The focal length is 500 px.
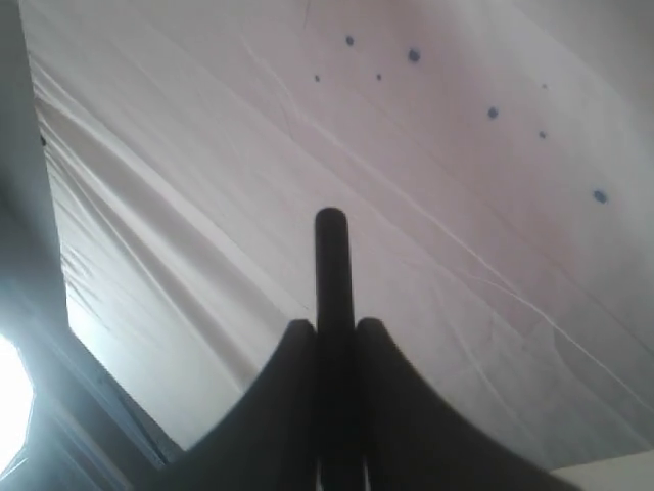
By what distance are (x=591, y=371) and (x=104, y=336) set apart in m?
1.80

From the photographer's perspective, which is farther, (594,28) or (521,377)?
(521,377)

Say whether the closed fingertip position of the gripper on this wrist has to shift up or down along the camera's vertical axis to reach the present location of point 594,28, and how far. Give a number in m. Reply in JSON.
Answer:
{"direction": "up", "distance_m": 0.160}

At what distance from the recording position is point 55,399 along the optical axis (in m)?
2.67

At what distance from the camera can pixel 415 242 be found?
1.810ft

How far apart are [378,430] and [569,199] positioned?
0.38 m

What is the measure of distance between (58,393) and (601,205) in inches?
115.17

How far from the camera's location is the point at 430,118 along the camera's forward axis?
1.484 feet

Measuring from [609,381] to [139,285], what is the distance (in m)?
1.09

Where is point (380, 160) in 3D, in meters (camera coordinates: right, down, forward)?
(0.056, -0.065, 0.519)

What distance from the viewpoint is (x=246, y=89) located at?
1.952ft

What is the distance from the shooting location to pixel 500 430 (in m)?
0.63

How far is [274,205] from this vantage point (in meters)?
0.69

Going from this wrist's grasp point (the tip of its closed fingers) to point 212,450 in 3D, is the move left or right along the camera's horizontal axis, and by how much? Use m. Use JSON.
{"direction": "left", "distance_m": 0.017}

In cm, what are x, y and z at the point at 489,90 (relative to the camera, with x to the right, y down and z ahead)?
(13.0, -10.5, 40.2)

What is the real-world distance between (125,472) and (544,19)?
2.83 m

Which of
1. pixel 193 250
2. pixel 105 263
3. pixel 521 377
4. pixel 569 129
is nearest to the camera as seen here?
pixel 569 129

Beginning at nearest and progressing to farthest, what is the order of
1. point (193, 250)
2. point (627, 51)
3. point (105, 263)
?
point (627, 51)
point (193, 250)
point (105, 263)

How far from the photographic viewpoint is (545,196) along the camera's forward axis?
1.380 feet

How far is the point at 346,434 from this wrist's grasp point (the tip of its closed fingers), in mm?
23

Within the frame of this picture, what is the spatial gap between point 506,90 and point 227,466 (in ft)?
1.27

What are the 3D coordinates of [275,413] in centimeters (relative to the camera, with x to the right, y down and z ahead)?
(-0.8, 3.0, 7.9)

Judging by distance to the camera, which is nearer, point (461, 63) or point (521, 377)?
point (461, 63)

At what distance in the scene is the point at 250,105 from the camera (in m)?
0.61

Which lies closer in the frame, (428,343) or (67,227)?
(428,343)

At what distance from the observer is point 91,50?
78.2cm

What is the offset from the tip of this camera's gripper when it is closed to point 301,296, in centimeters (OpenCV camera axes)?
(-3.9, 7.8, 65.0)
